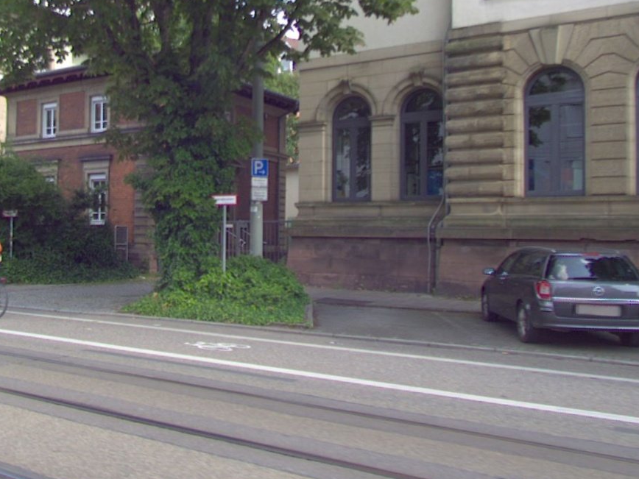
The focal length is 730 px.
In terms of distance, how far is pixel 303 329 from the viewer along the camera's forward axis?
13456 mm

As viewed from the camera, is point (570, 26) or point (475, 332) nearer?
point (475, 332)

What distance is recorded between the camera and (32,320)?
13199 mm

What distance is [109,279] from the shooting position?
72.7ft

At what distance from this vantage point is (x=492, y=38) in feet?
61.1

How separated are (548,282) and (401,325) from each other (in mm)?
3354

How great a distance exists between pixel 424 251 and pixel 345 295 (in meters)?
2.29

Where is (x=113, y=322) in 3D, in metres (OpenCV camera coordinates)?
(-3.93, 1.57, 13.75)

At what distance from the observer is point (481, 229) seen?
60.7ft

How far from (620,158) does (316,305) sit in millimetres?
7206

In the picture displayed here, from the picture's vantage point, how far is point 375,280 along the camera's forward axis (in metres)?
20.5

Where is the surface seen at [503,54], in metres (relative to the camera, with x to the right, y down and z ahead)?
(4.23, -4.28, 18.58)

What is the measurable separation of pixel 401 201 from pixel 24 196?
10.7 m

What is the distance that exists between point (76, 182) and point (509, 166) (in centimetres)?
1497

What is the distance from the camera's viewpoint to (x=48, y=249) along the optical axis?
21.6m

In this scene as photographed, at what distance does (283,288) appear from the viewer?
1513cm

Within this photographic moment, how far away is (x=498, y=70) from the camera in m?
18.6

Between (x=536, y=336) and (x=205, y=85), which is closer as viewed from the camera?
(x=536, y=336)

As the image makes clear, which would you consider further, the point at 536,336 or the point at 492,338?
the point at 492,338

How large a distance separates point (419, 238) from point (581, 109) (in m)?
5.84

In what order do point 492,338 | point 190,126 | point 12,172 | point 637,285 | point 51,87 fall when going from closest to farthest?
1. point 637,285
2. point 492,338
3. point 190,126
4. point 12,172
5. point 51,87

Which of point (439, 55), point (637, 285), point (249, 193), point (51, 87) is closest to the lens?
point (637, 285)

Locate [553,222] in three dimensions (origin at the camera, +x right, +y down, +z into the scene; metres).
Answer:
(5.11, -0.39, 18.01)
